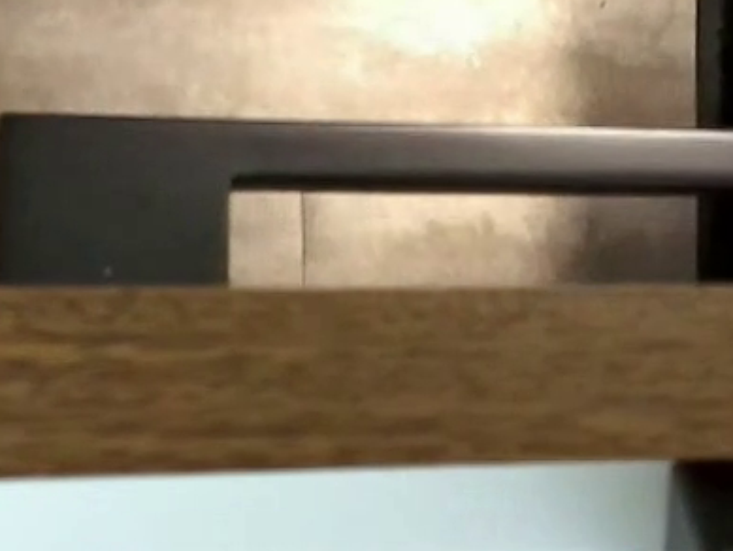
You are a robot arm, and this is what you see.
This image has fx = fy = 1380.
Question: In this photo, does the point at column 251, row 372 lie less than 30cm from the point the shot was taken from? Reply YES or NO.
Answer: YES

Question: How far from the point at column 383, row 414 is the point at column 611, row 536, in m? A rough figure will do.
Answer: 0.03

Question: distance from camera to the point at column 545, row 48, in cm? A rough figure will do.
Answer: 102

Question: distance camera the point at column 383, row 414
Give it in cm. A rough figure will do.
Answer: 15

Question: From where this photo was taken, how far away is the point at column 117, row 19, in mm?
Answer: 988

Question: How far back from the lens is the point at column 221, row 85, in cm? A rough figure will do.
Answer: 99

